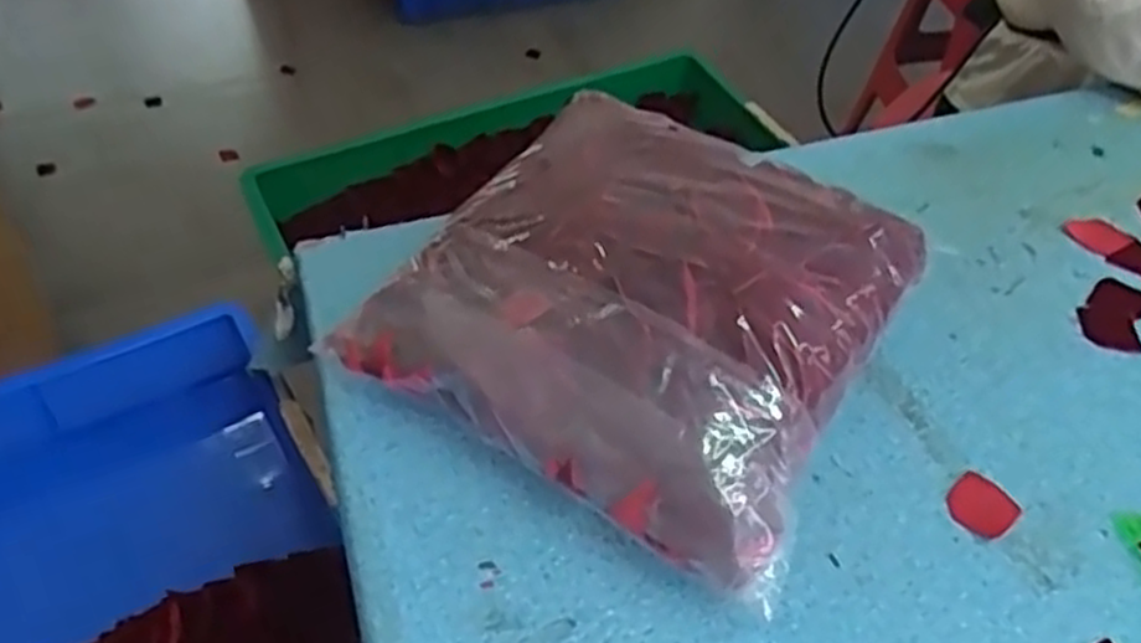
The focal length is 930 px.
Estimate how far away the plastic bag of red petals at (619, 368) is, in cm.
52.5
